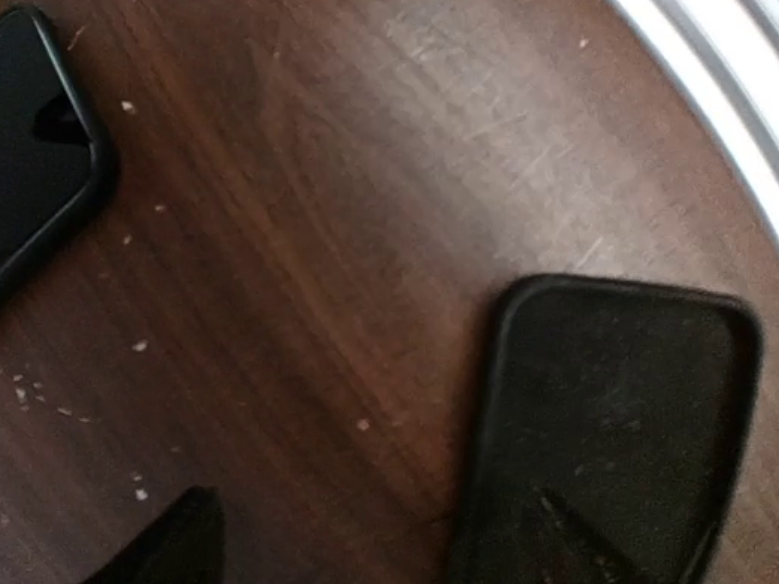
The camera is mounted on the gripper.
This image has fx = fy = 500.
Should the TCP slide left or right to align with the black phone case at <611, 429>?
To line up with the black phone case at <611, 429>, the gripper must shift right.
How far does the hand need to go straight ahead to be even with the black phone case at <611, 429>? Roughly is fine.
Looking down the gripper's axis, the fingertips are behind the black phone case at <611, 429> by 2 centimetres.
